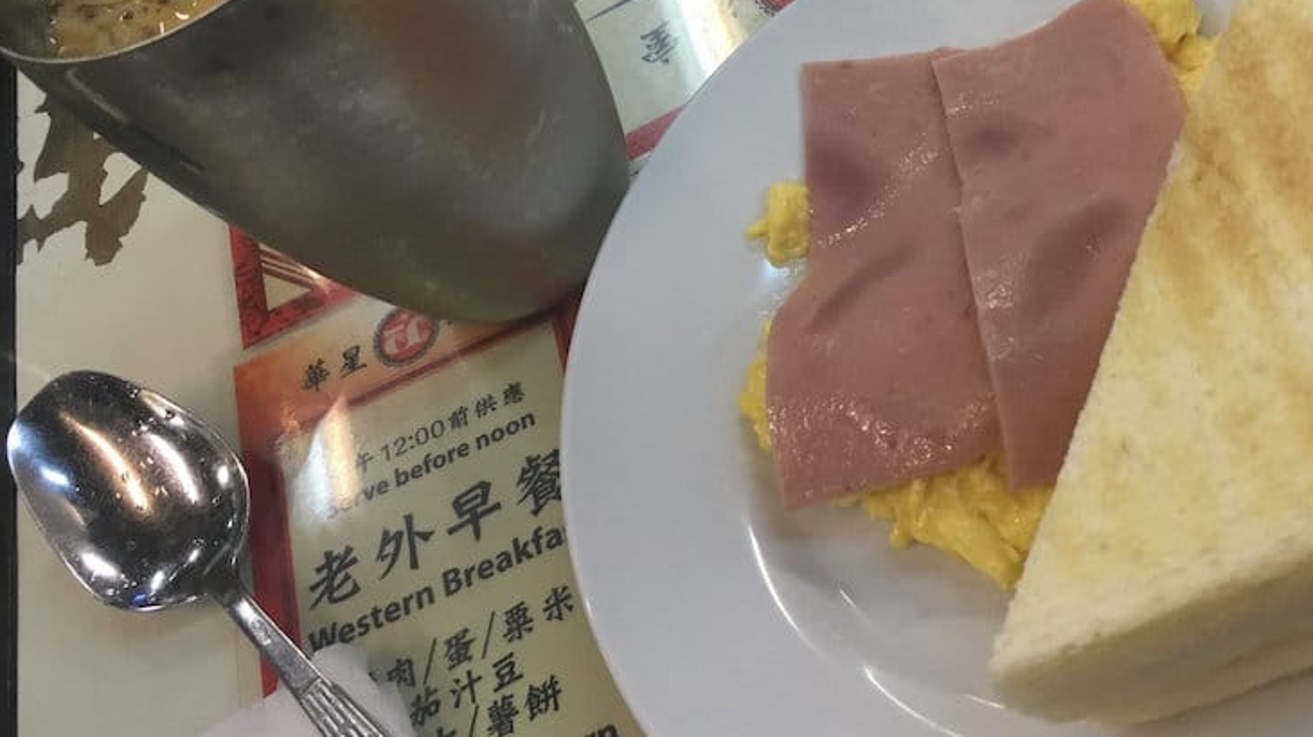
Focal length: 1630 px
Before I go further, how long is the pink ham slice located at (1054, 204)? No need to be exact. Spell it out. Three inches
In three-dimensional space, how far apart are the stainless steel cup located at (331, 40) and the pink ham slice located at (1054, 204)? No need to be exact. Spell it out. Five inches
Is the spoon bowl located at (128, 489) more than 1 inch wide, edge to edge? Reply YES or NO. YES
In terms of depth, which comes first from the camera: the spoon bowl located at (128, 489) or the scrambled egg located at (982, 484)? The scrambled egg
